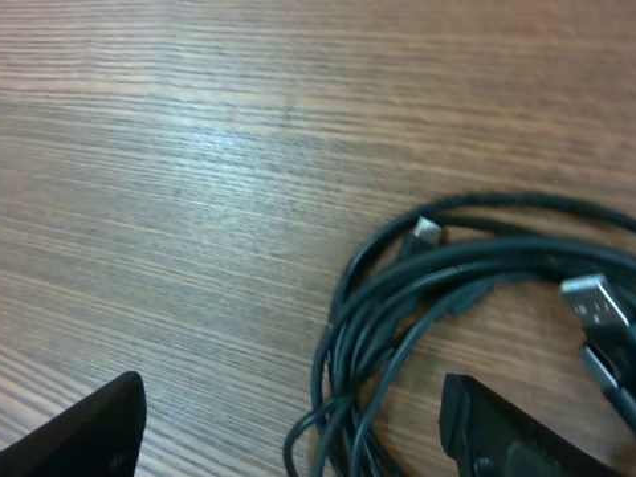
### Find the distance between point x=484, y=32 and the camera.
14.2 centimetres

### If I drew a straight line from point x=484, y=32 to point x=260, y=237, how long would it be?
10.4 centimetres

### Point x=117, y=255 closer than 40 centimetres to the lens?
Yes

